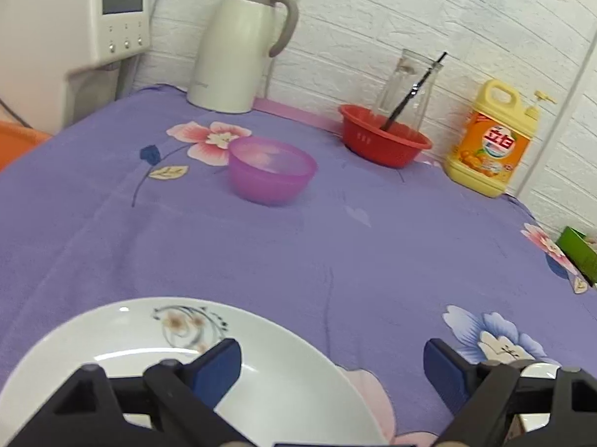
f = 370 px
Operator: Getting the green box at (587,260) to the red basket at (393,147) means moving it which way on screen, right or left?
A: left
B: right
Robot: A
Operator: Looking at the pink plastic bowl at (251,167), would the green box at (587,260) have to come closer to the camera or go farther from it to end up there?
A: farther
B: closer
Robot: B
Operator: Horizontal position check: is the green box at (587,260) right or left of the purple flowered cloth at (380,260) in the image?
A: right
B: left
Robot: A
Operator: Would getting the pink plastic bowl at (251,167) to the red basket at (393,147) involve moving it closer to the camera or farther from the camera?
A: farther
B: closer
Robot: A
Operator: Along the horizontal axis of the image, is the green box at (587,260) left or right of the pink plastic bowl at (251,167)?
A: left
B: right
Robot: B
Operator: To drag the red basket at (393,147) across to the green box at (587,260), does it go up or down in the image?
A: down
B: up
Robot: A
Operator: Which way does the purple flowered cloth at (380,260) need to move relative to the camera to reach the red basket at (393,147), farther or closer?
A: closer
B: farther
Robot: B
